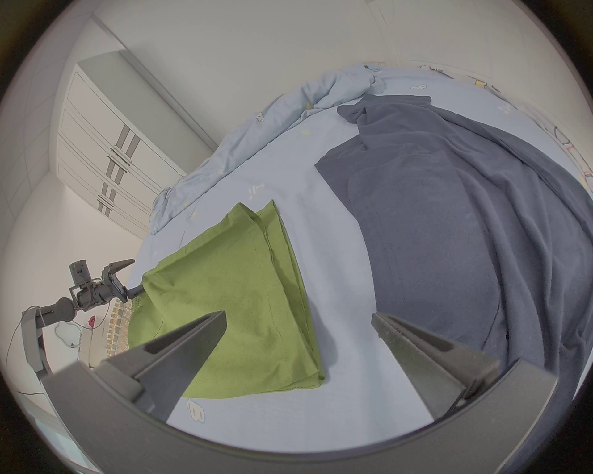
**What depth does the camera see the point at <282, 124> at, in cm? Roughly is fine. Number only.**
47

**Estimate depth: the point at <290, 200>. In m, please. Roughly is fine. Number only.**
0.26

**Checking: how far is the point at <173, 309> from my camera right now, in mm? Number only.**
221

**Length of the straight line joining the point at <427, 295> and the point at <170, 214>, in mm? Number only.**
911

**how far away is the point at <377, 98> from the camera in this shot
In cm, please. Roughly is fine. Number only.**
30

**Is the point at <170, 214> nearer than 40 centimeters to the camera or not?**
no

